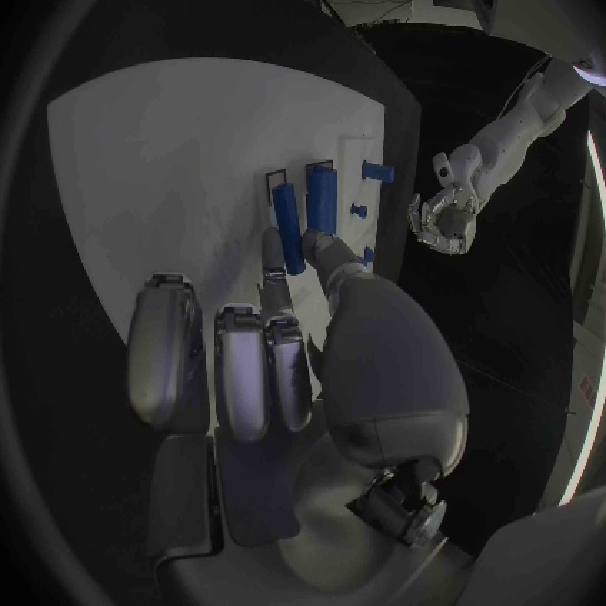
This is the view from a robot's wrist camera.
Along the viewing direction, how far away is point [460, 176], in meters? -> 0.245 meters
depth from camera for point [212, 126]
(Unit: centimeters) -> 8.9 centimeters
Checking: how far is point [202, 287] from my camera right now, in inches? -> 4.7 inches
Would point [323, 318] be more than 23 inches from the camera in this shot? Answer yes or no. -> no
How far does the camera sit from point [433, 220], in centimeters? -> 25.7 centimeters
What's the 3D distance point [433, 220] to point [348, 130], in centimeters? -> 18.5 centimeters
